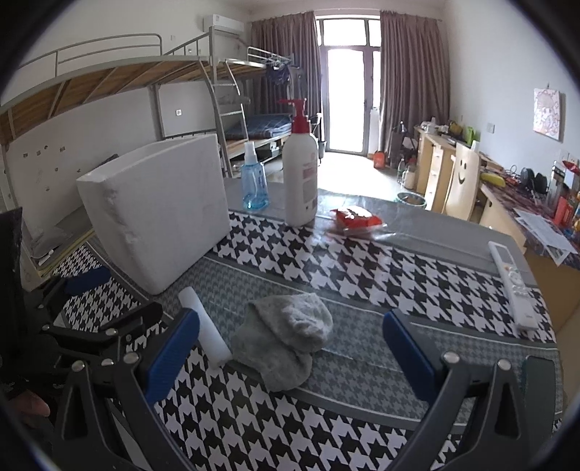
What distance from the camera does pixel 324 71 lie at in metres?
2.831

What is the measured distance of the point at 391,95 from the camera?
255.8 centimetres

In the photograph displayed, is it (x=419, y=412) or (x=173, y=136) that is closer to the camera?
(x=419, y=412)

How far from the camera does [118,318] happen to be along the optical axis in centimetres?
10.7

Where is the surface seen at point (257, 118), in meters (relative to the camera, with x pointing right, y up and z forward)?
(-0.562, 2.169, 3.276)

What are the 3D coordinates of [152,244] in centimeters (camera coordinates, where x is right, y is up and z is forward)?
(-16.0, 0.2, 22.3)

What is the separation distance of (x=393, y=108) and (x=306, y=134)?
3.449 meters

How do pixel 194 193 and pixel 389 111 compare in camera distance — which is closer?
pixel 194 193

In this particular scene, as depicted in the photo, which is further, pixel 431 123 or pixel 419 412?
pixel 431 123

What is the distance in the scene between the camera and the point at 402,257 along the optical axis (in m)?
0.289

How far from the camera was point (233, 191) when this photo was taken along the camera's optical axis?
0.502m

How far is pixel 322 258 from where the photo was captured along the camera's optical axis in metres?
0.297

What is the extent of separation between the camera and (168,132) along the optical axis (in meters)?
2.249

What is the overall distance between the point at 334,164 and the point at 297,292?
319.1 centimetres

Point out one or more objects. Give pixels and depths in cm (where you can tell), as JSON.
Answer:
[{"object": "red packet", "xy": [353, 217], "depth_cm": 33.0}, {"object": "white remote control", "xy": [513, 286]}, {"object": "crumpled grey cloth", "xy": [286, 339], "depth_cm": 18.3}, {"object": "blue spray bottle", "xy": [255, 181], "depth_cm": 39.0}, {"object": "white pump bottle", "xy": [300, 174], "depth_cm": 30.8}]

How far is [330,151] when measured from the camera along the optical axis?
3724 millimetres

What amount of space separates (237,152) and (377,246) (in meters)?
2.287

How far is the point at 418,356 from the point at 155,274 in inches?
10.68
